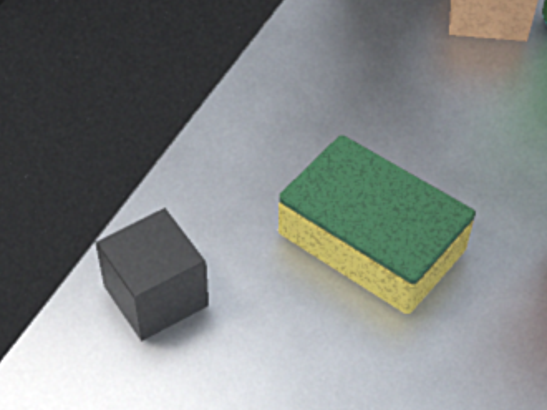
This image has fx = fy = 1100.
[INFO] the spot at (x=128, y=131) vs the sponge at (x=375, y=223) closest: the sponge at (x=375, y=223)
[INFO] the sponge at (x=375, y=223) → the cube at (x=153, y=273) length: 116 mm
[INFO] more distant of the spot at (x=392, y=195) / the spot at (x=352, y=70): the spot at (x=352, y=70)
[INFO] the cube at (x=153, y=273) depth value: 533 mm
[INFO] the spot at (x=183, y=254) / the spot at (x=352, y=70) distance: 196 mm
